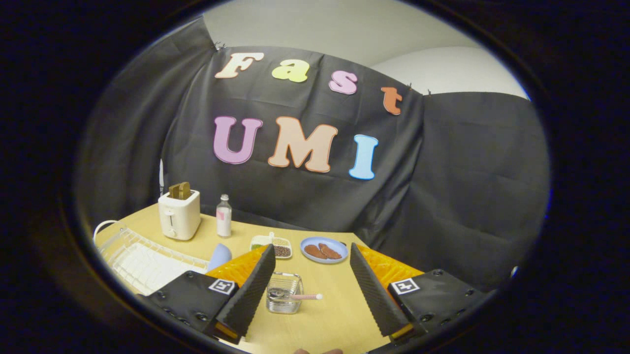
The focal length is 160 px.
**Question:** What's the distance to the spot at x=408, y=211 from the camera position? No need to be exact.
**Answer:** Approximately 103 cm.

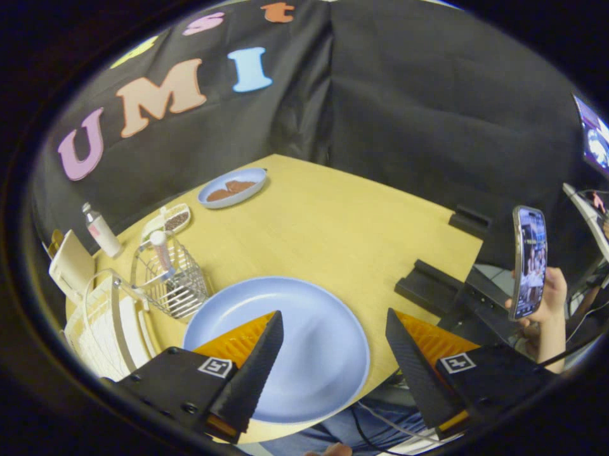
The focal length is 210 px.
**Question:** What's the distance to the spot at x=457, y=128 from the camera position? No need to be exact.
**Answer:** Approximately 52 cm.

